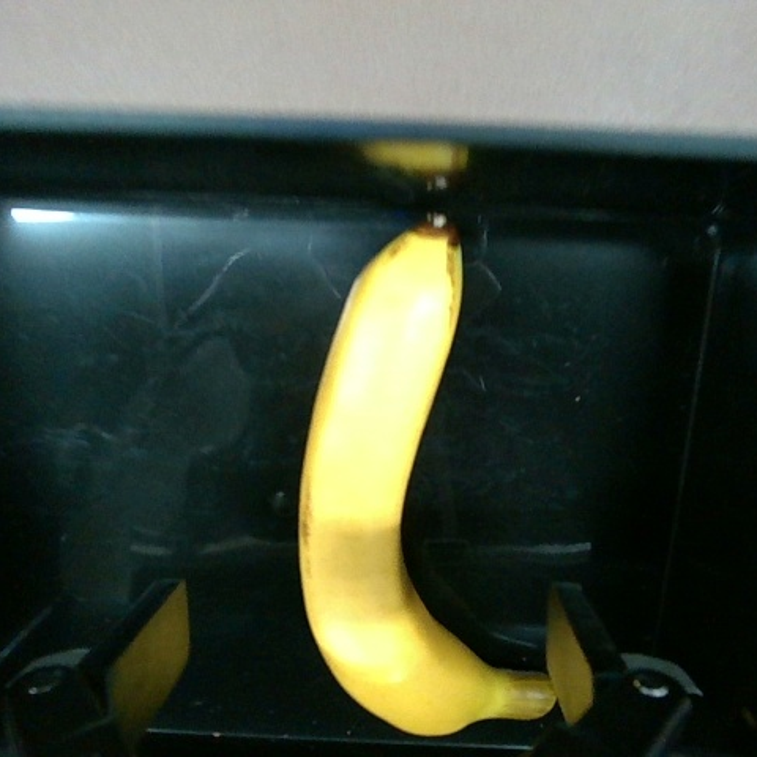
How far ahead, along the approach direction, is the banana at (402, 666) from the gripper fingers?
Looks like 39 millimetres.
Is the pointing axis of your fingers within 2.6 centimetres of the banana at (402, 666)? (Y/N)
N
